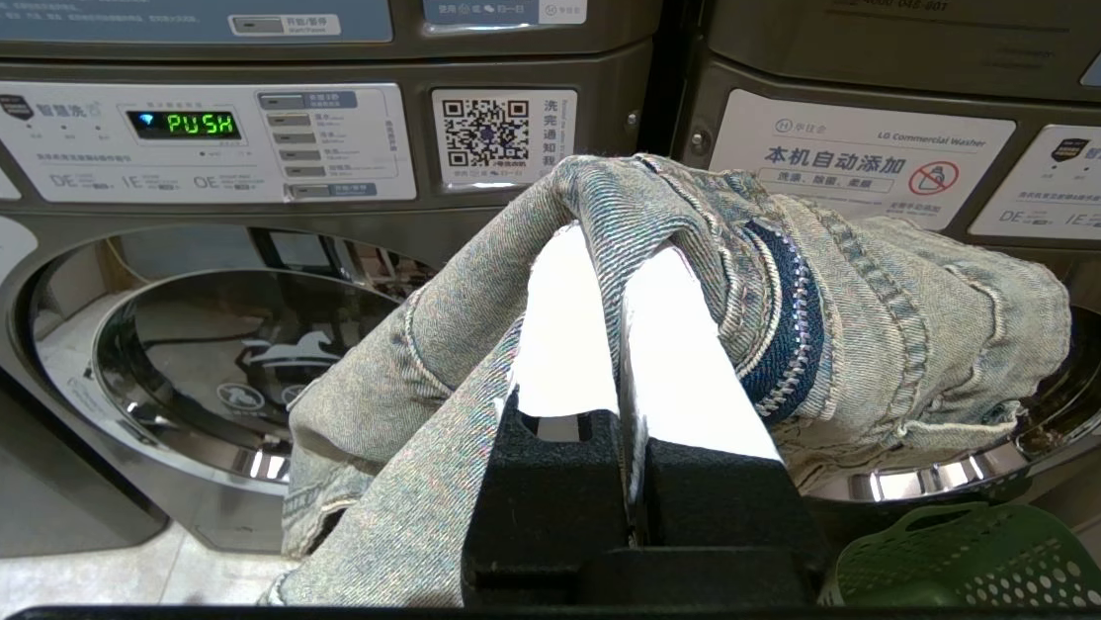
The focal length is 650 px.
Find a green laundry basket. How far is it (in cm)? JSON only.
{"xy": [974, 570], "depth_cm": 108.1}
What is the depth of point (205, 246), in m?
0.543
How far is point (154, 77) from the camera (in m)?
0.408
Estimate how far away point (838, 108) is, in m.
0.425
